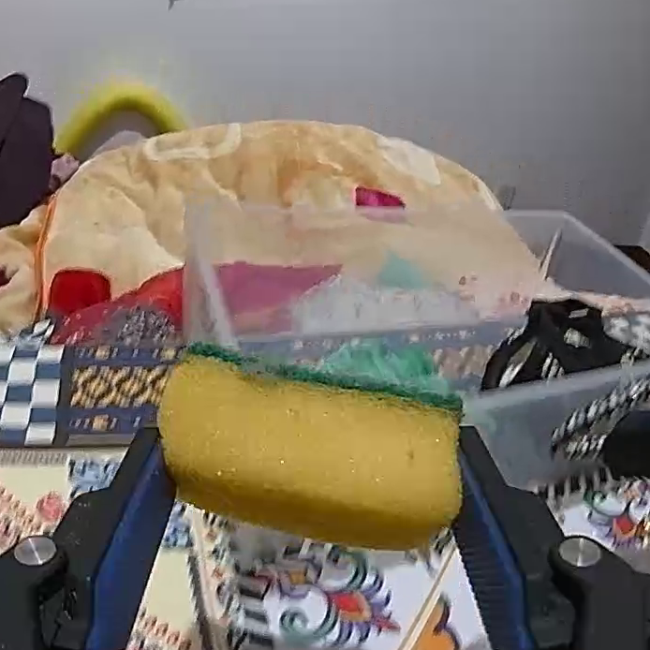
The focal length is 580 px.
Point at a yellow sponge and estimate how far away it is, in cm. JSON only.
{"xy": [280, 448], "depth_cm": 10.7}
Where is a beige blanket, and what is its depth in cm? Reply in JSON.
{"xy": [119, 219], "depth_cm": 72.7}
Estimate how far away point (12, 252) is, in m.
0.628
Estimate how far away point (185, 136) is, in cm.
85.7
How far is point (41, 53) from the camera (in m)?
1.321
